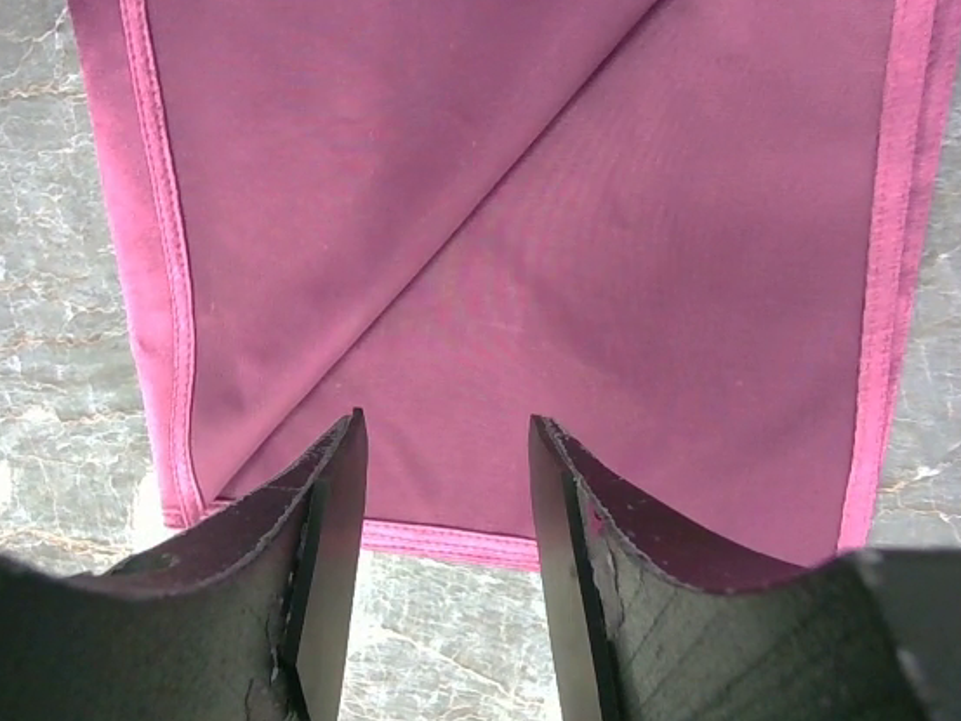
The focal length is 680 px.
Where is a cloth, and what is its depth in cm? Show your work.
Position in the image: (477, 174)
Endpoints: (115, 242), (920, 242)
Size in the image = 920 - 115 = 805 px
True size ≈ 25.2 cm
Distance = focal length * true size / size in the image = 680 * 25.2 / 805 = 21.3 cm
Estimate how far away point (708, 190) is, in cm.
18.8
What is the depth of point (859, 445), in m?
0.198
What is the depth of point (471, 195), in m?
0.204
